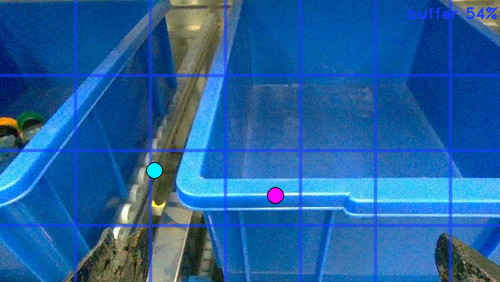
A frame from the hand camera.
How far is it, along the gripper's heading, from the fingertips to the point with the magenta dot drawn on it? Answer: Approximately 11cm.
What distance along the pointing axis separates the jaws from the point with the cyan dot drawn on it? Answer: 35cm forward.
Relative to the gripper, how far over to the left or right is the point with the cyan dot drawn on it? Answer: My estimate is 18cm to the left.
